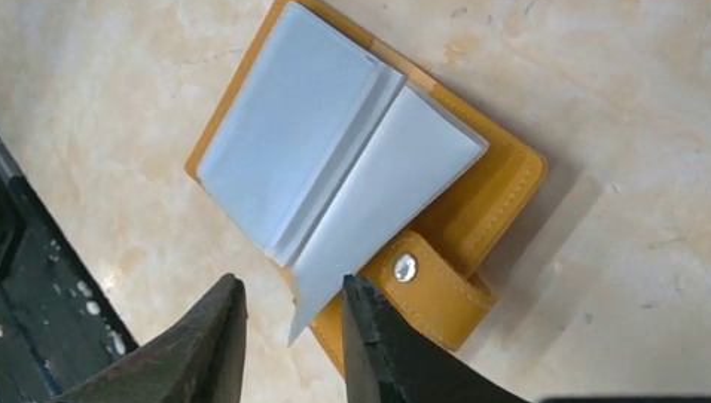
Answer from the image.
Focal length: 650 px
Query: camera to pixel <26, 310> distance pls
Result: The distance from the camera to pixel <26, 310> is 40.2 cm.
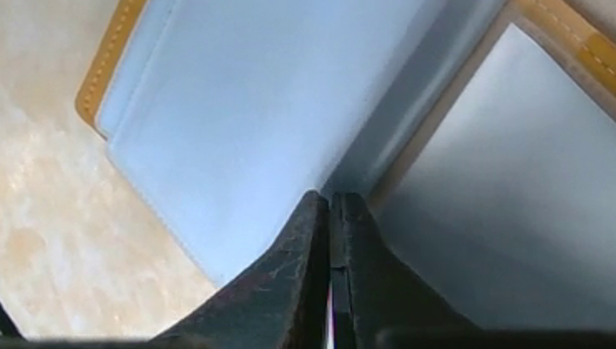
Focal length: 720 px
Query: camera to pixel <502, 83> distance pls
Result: The distance from the camera to pixel <502, 83> is 12.2 cm.
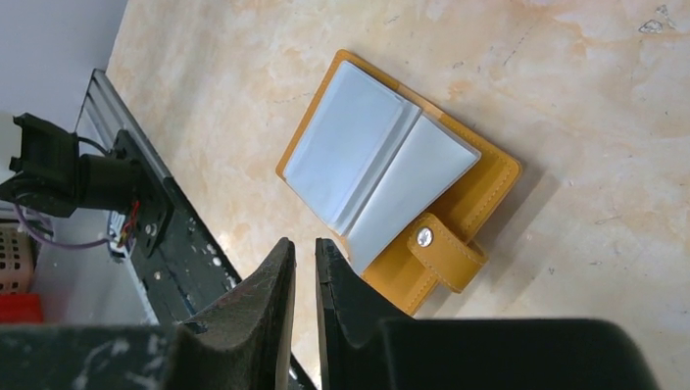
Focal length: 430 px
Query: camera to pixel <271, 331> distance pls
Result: The distance from the camera to pixel <271, 331> is 7.8 cm.
